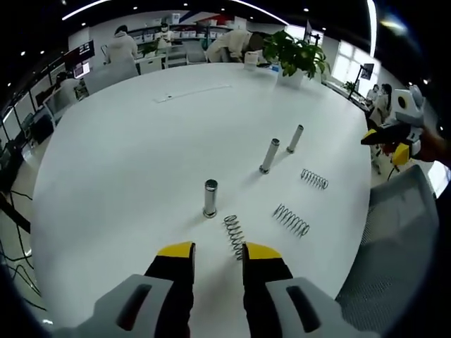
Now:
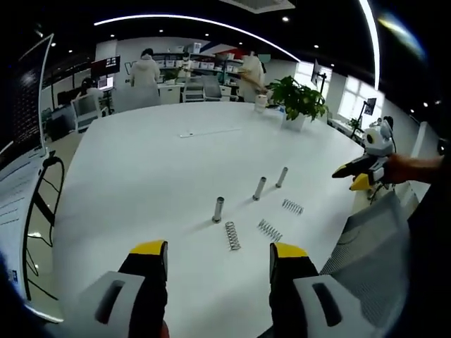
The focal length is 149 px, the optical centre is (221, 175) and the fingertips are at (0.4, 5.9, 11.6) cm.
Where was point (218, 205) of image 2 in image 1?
[209, 194]
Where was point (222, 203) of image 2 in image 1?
[214, 189]
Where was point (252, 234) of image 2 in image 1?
[266, 228]
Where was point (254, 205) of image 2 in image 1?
[263, 180]
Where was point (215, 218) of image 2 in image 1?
[207, 211]
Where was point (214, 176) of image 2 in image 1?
[202, 144]
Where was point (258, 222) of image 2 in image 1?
[273, 210]
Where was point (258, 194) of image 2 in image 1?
[267, 165]
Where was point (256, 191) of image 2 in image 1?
[264, 161]
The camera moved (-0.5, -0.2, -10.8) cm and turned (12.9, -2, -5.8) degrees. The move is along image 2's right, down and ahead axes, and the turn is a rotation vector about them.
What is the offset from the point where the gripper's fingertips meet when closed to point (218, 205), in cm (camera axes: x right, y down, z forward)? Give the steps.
Same point in image 1: (209, 194)
Lens distortion: small
With the camera's turn undone = (209, 194) rotated by (-12.9, 2, 5.8) degrees = (210, 228)
Shift in y = 228 - 205 = 23 px
Pixels from centre = 228 - 175 = 53 px
Depth = (focal length · move down - pixels from centre · move ahead) / shift = (149 · (-0.2) - 53 · (-10.8)) / 23 = (-29.8 - (-572.4)) / 23 = 542.6 / 23 = 23.6 cm
Right of the camera ≈ -0.5 cm
Down from the camera ≈ 4.9 cm
Offset = (right, down, depth) - fingertips = (-0.5, 4.9, 23.6) - (0.4, 5.9, 11.6) = (-0.9, -1.0, 12.0) cm
If I closed now, would that point be between the fingertips? no
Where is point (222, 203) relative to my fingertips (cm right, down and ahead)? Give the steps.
Same point in image 1: (214, 189)
Lens distortion: small
With the camera's turn undone = (214, 189) rotated by (-12.9, 2, 5.8) degrees = (216, 224)
Shift in y = 224 - 203 = 21 px
Pixels from centre = 224 - 175 = 49 px
Depth = (focal length · move down - pixels from centre · move ahead) / shift = (149 · (-0.2) - 49 · (-10.8)) / 21 = (-29.8 - (-529.2)) / 21 = 499.4 / 21 = 23.8 cm
Right of the camera = (x - centre x) · depth / focal length = (222 - 221) · 23.8 / 149 = 0.2 cm
Down from the camera = (y - centre y) · depth / focal length = (203 - 175) · 23.8 / 149 = 4.5 cm
Offset = (right, down, depth) - fingertips = (0.2, 4.5, 23.8) - (0.4, 5.9, 11.6) = (-0.2, -1.4, 12.2) cm
If I closed now, would that point be between the fingertips? no
